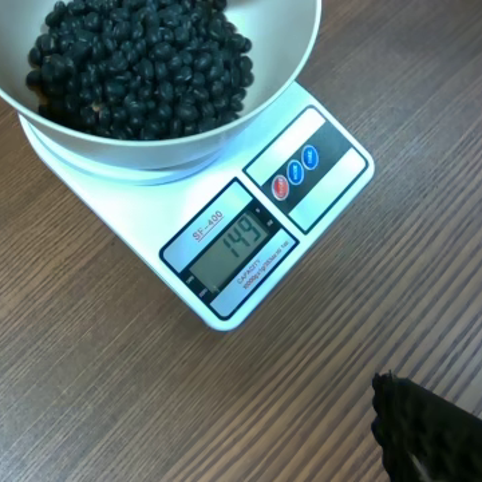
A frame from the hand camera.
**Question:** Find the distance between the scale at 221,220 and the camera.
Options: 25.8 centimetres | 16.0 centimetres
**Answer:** 25.8 centimetres

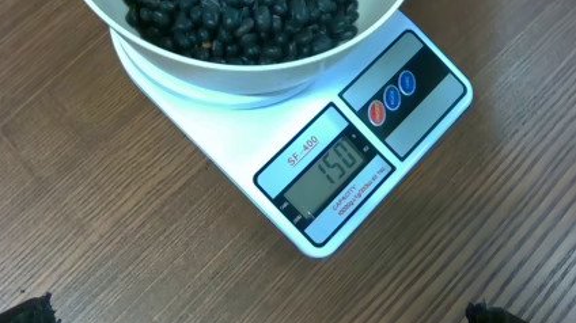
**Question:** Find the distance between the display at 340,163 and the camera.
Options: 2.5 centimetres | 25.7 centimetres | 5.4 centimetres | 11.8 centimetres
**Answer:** 25.7 centimetres

